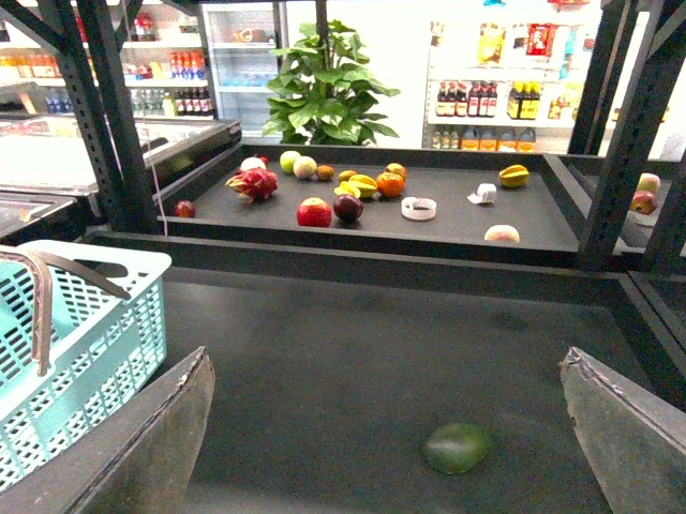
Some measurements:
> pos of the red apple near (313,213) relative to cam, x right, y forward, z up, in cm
-7.9, 112.5, 12.9
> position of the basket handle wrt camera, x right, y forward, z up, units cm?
-30.0, 41.4, 0.1
